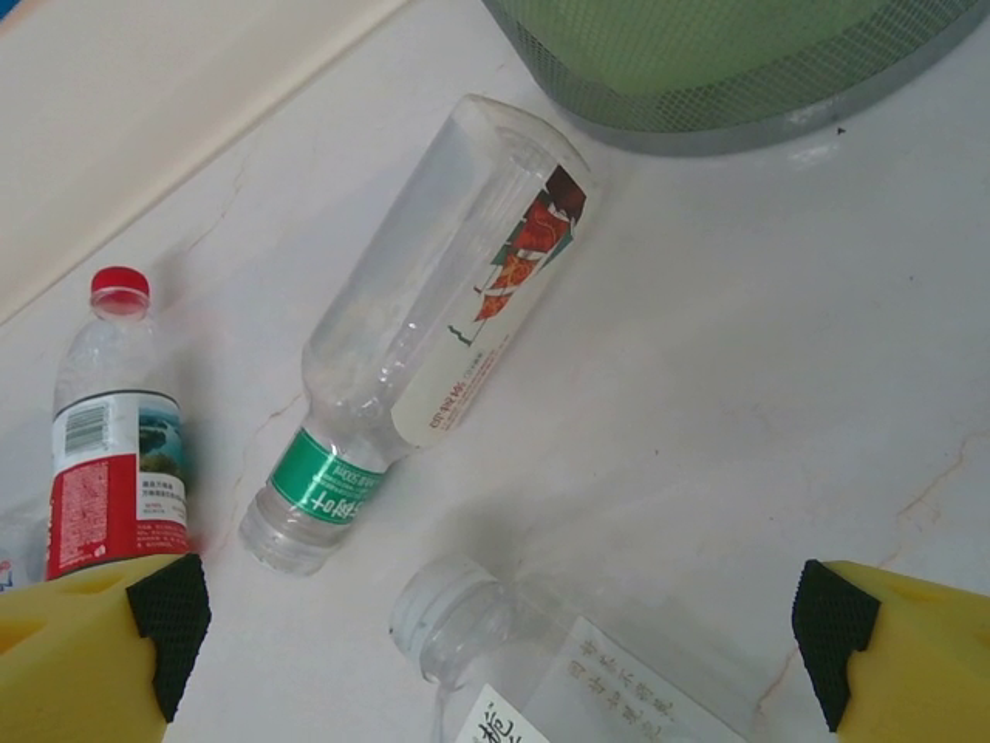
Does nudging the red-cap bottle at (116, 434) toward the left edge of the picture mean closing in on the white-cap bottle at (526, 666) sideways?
no
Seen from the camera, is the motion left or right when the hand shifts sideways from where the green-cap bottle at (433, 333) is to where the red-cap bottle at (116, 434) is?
left
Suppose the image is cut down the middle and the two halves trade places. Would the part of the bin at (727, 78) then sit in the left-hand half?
yes
